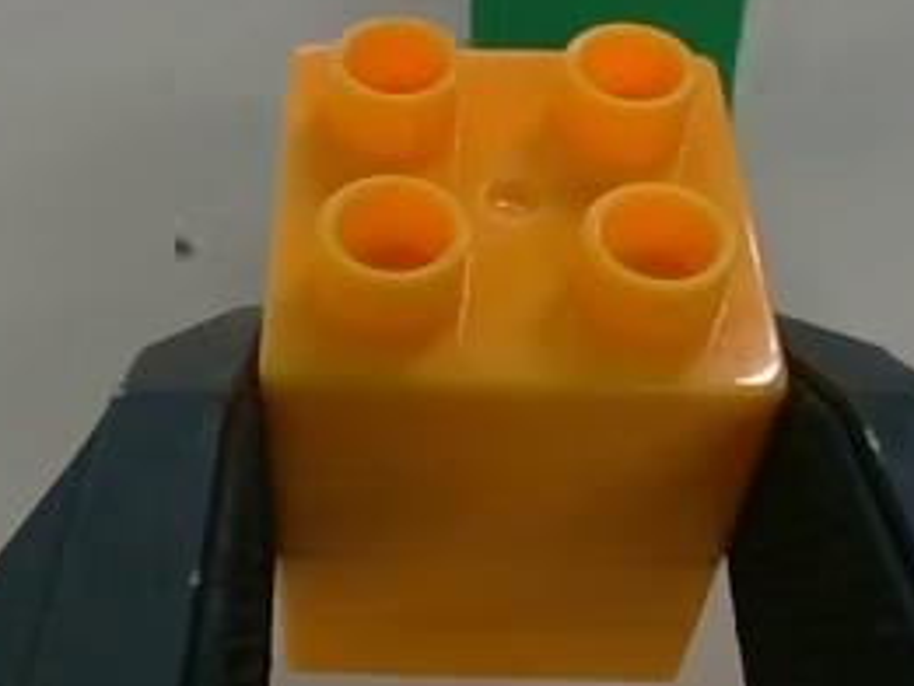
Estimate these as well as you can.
Input: Confirm or deny: the orange cube is wider than 2cm.
a) No b) Yes
Output: b
Input: What is the maximum extent of the orange cube?
a) 2.4cm b) 1.2cm c) 0.6cm d) 4.6cm
Output: d
